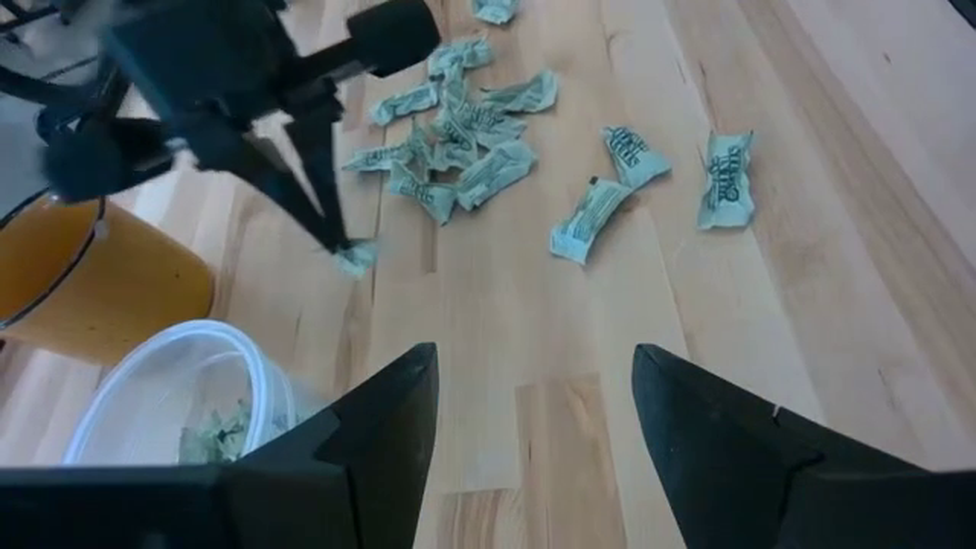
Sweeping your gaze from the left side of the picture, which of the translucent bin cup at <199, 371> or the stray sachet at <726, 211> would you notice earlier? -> The translucent bin cup
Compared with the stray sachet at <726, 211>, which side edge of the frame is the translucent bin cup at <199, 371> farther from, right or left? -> Right
